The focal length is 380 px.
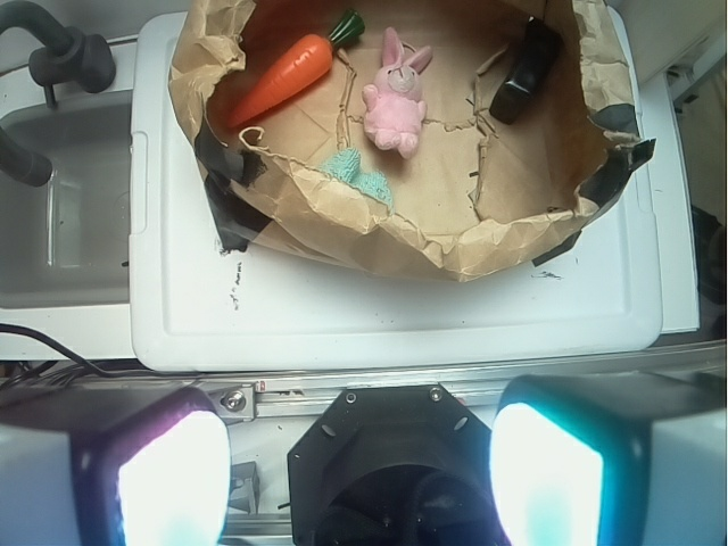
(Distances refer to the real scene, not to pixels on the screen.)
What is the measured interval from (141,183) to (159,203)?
2.2 cm

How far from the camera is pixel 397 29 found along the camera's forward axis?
29.0cm

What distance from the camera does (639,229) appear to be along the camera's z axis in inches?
11.06

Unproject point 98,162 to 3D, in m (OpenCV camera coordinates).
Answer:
(-0.222, -0.105, 0.323)

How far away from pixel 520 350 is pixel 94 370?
1.075 ft

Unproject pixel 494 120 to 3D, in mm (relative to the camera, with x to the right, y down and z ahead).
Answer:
(116, -124, 287)

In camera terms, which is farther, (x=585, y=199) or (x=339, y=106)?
(x=339, y=106)

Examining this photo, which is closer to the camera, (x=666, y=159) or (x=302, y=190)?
(x=302, y=190)

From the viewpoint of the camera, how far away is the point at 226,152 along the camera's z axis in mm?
164

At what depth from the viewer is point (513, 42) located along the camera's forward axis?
11.31 inches

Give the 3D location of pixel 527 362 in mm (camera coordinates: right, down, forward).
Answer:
(136, 63, 276)

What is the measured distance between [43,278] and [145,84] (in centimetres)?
19.1

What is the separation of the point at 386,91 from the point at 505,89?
0.083 metres

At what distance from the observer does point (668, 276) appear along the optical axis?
279mm

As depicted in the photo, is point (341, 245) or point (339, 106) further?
point (339, 106)

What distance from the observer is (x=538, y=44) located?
246 mm

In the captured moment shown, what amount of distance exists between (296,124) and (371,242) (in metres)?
0.161

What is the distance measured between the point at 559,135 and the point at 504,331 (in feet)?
0.512

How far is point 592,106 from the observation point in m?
0.186

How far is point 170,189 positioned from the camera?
0.940 ft

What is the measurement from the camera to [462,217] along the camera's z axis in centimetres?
28.5
